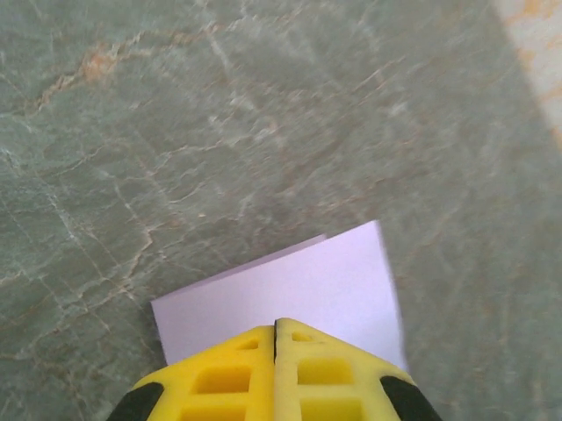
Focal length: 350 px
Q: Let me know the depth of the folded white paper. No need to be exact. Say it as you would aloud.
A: Eighteen centimetres
